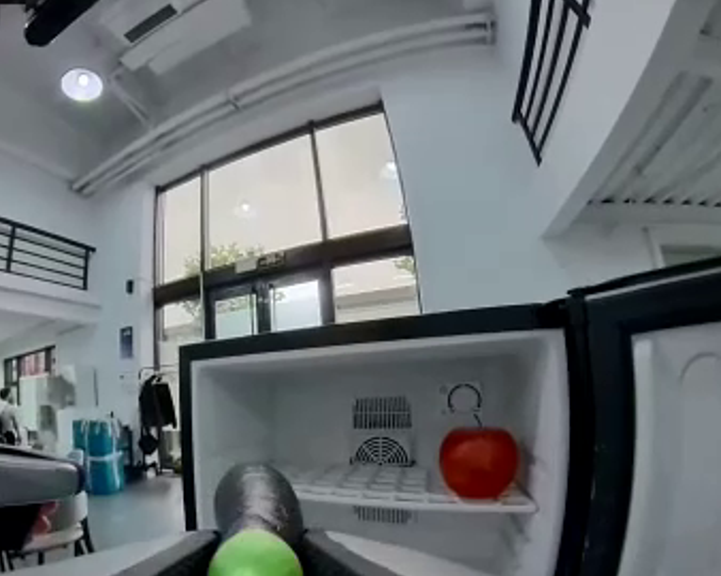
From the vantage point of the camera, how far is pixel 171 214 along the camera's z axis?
422.2 cm

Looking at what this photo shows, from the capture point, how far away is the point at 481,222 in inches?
120.78

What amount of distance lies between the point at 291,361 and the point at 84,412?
5.041m

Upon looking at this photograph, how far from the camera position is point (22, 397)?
3.087 metres

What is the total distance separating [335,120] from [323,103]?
26.2cm

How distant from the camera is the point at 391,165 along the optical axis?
372.1cm

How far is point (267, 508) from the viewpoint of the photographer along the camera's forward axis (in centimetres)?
8.9

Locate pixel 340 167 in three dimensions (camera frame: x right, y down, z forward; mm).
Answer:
(-194, -1406, 3842)

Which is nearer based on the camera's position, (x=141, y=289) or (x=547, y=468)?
(x=547, y=468)

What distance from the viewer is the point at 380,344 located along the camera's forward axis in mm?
294

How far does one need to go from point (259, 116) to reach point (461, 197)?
2554 mm

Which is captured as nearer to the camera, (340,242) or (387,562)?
(387,562)

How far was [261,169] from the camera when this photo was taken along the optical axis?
13.306 feet

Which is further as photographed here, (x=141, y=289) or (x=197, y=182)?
(x=197, y=182)

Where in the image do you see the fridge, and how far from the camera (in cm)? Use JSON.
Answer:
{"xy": [282, 425], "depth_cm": 48.9}

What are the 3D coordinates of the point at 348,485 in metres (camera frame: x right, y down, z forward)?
(-0.003, 0.231, 0.340)

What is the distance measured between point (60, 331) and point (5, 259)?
175.1cm

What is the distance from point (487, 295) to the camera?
9.526 ft
